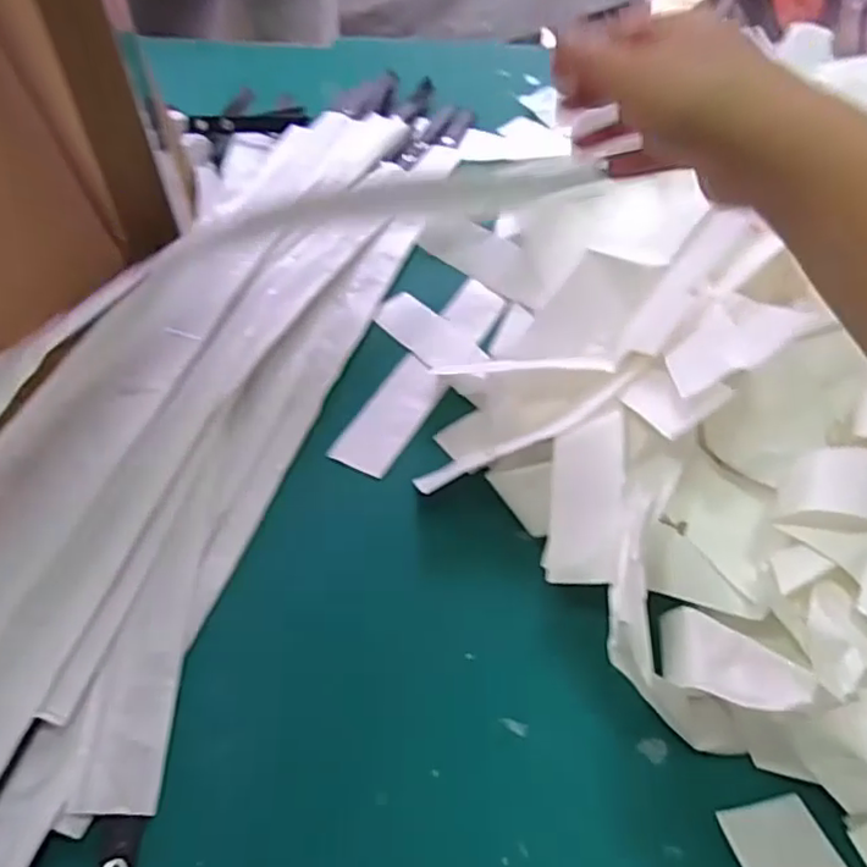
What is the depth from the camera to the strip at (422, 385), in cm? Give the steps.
Edge pixels: (459, 290), (387, 471)
Real span across the line of sight: about 15.7 cm
Span in the image = sqrt((459 - 387)^2 + (471 - 290)^2) = 195 px
Focal length: about 740 px
Depth = focal length * real span / span in the image = 740 * 15.7 / 195 = 59.6 cm
